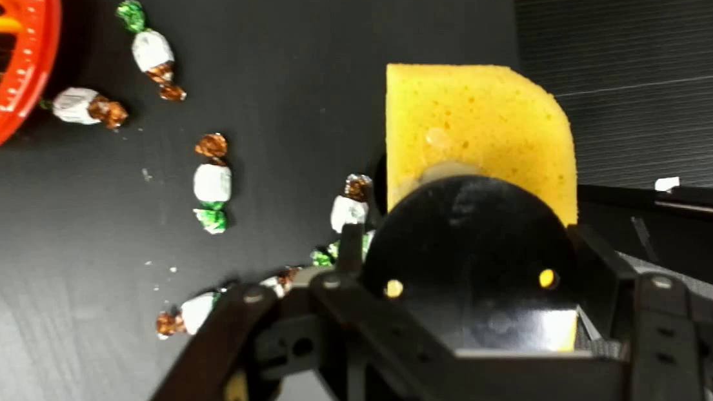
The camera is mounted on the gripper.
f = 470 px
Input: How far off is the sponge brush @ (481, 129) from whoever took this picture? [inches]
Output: Maybe 6.5 in.
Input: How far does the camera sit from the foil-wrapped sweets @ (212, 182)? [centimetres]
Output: Looks like 28.5 cm.
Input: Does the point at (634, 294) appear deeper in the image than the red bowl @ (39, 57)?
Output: no
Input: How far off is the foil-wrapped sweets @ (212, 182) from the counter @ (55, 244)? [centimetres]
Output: I'd say 11.4 cm.
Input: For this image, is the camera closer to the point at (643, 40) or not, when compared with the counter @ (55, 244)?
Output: no
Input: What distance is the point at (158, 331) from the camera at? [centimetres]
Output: 29.7 cm or so.
